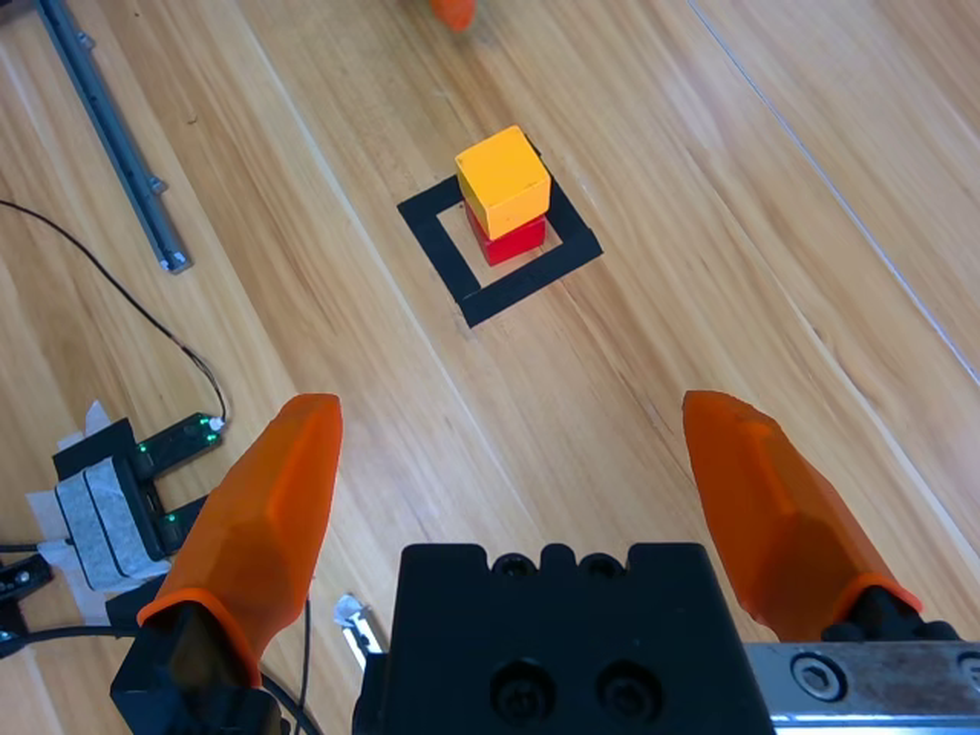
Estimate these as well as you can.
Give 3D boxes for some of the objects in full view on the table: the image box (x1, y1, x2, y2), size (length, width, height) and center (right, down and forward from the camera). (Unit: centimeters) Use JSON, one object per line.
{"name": "black electronic device", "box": [52, 413, 224, 560], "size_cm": [10.9, 8.6, 1.9], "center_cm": [-22.3, 5.7, 38.2]}

